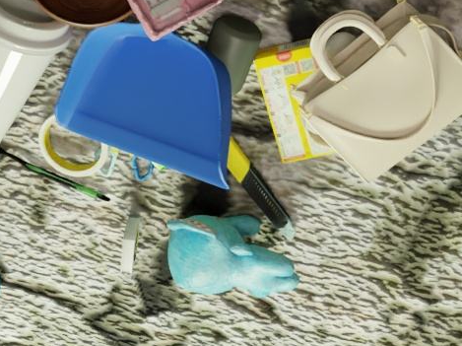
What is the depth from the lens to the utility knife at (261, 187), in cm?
118.3
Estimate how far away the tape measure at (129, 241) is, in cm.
122.0
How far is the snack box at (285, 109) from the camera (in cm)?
111.3
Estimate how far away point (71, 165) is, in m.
1.160
